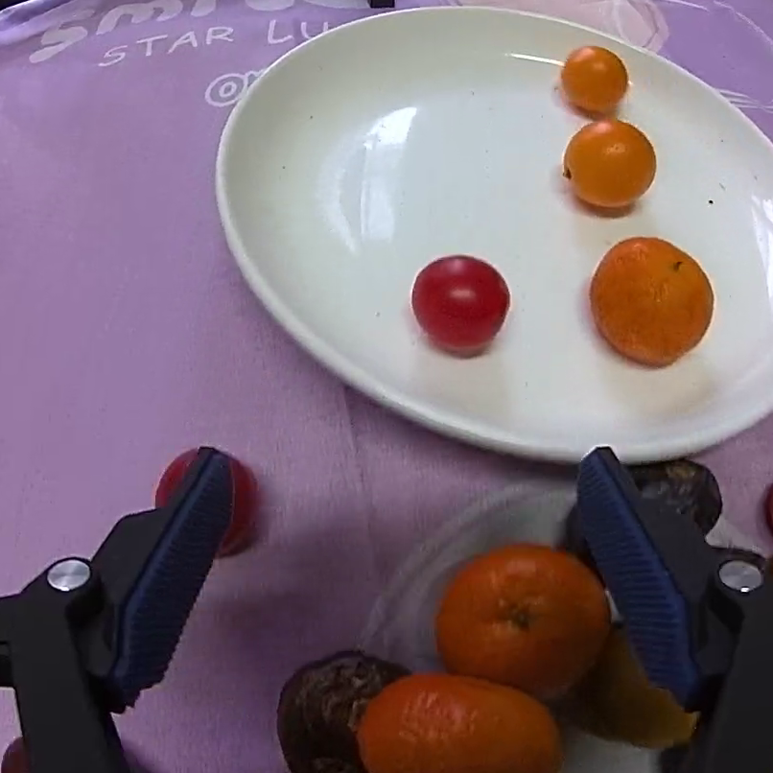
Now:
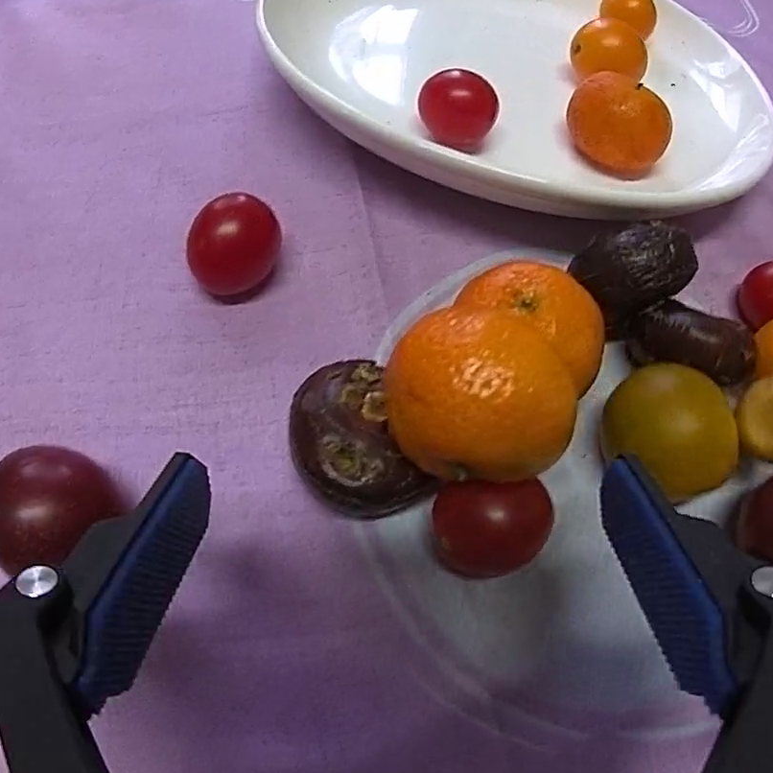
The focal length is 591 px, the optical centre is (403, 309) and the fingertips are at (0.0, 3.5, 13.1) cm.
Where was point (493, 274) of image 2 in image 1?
[487, 570]
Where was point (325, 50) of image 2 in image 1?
[305, 193]
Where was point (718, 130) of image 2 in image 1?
[764, 291]
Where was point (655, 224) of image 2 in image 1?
[683, 475]
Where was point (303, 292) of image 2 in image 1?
[286, 547]
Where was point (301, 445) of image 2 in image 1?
[293, 748]
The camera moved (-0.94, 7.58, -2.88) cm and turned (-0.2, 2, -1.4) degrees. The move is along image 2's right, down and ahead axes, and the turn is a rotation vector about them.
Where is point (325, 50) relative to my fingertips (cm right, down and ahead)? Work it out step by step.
In image 1: (305, 193)
Lens distortion: too large to triangulate
Depth by eye ≈ 26.2 cm
Right of the camera ≈ -3.7 cm
Down from the camera ≈ -12.4 cm
Offset = (right, down, depth) - fingertips = (-3.7, -12.4, 26.2) - (0.0, 3.5, 13.1) = (-3.7, -15.9, 13.1) cm
Between the fingers? no
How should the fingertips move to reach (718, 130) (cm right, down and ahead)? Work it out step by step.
In image 1: (764, 291)
Lens distortion: too large to triangulate
Depth by eye ≈ 25.5 cm
Right of the camera ≈ 15.7 cm
Down from the camera ≈ -8.9 cm
Offset = (right, down, depth) - fingertips = (15.7, -8.9, 25.5) - (0.0, 3.5, 13.1) = (15.7, -12.4, 12.4) cm
Between the fingers? no
